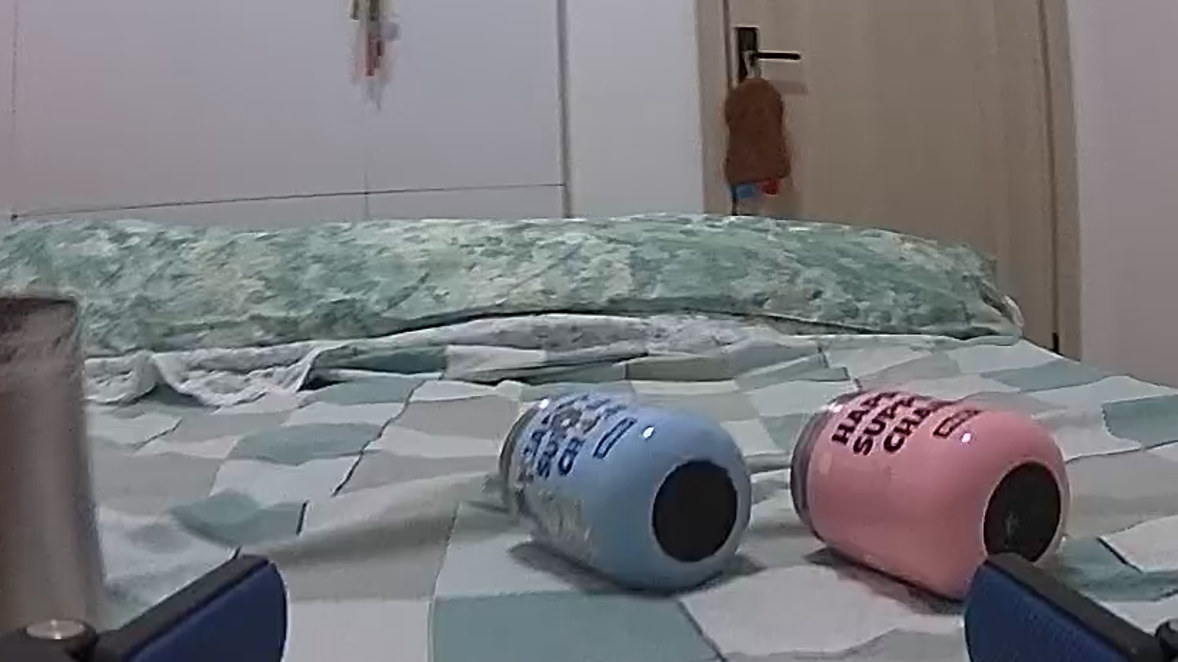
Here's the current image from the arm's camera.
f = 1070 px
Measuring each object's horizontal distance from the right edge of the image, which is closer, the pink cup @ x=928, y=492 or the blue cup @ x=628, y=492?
the pink cup
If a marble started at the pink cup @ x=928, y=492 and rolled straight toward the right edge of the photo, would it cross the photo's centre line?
no
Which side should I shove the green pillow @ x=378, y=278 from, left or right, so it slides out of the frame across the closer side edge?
right
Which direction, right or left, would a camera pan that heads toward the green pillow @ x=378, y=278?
left
